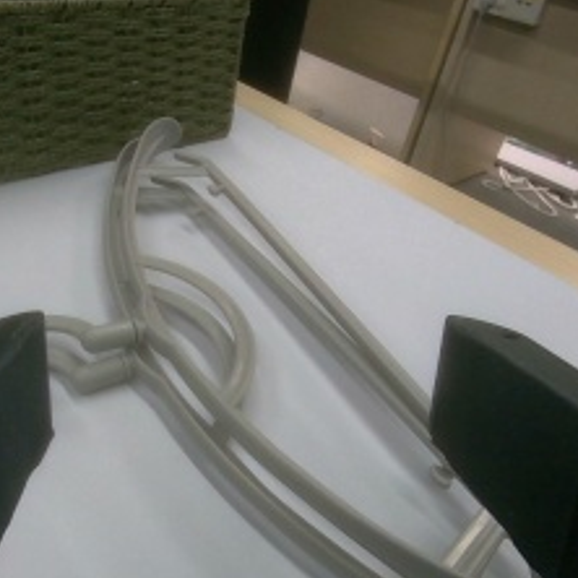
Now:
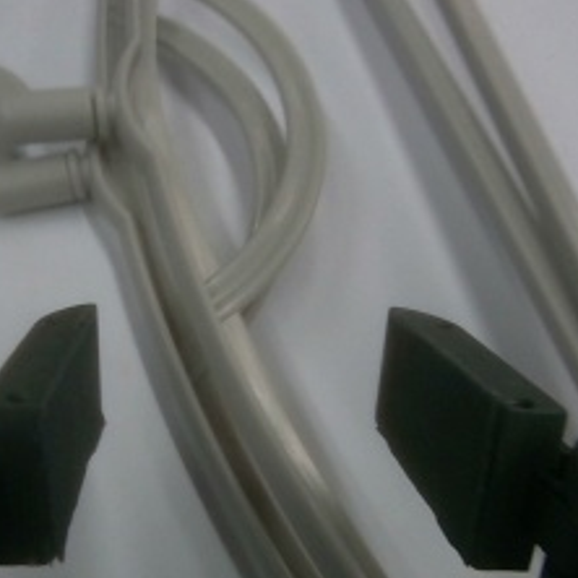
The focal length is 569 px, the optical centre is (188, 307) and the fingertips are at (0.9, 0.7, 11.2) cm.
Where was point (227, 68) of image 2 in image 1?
[193, 306]
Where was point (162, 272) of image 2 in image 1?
[186, 404]
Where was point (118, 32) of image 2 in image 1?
[131, 294]
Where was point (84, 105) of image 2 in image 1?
[130, 327]
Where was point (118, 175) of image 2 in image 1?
[149, 361]
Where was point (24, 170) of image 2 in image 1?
[99, 365]
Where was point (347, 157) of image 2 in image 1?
[266, 348]
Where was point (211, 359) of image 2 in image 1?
[231, 430]
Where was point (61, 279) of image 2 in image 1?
[126, 422]
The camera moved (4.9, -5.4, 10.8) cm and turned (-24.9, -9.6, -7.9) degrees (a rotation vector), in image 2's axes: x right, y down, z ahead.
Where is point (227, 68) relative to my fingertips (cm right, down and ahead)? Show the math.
Same point in image 1: (193, 306)
Lens distortion: small
Corrected for the turn = (193, 306) rotated by (24.9, 9.6, 7.9) degrees = (315, 48)
Parallax in x = 315 - 227 = 88 px
Pixels from centre = 315 - 188 = 127 px
Depth = (focal length × move right - pixels from centre × move ahead) / parallax = (569 × 4.9 - 127 × 10.8) / 88 = (2788.1 - 1371.6) / 88 = 1416.5 / 88 = 16.1 cm
Right of the camera = (x - centre x) × depth / focal length = (227 - 188) × 16.1 / 569 = 1.1 cm
Down from the camera = (y - centre y) × depth / focal length = (68 - 307) × 16.1 / 569 = -6.8 cm
Offset = (right, down, depth) - fingertips = (1.1, -6.8, 16.1) - (0.9, 0.7, 11.2) = (0.2, -7.5, 4.9) cm
Between the fingers? no
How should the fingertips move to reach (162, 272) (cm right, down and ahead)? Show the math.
Same point in image 1: (186, 404)
Lens distortion: small
Corrected for the turn = (186, 404) rotated by (24.9, 9.6, 7.9) degrees = (288, 158)
Parallax in x = 288 - 162 = 126 px
Pixels from centre = 288 - 188 = 100 px
Depth = (focal length × move right - pixels from centre × move ahead) / parallax = (569 × 4.9 - 100 × 10.8) / 126 = (2788.1 - 1080) / 126 = 1708.1 / 126 = 13.6 cm
Right of the camera = (x - centre x) × depth / focal length = (162 - 188) × 13.6 / 569 = -0.6 cm
Down from the camera = (y - centre y) × depth / focal length = (272 - 307) × 13.6 / 569 = -0.8 cm
Offset = (right, down, depth) - fingertips = (-0.6, -0.8, 13.6) - (0.9, 0.7, 11.2) = (-1.5, -1.5, 2.4) cm
Between the fingers? no
